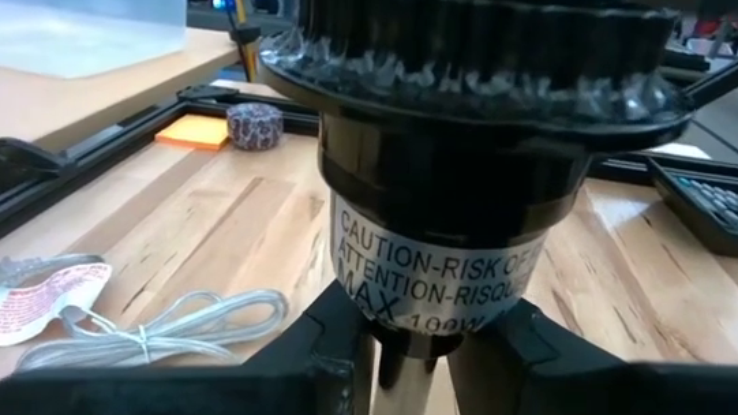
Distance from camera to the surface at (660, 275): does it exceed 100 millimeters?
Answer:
Yep
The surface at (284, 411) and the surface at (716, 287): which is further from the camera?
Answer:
The surface at (716, 287)
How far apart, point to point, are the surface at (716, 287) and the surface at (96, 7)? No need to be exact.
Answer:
~752 millimeters
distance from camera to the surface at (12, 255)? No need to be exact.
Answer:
~275 millimeters
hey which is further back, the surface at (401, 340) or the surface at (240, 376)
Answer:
The surface at (401, 340)
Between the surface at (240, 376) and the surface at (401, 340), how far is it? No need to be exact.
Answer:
~44 millimeters
